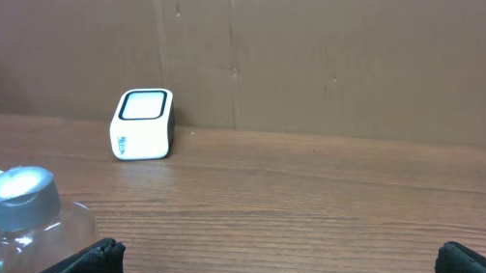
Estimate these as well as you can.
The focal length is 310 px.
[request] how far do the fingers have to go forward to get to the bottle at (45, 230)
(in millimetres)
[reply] 68 mm along the approach axis.
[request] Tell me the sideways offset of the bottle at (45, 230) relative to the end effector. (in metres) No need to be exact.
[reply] 0.14 m left, more or less.
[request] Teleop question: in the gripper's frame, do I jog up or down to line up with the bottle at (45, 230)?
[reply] It's down.
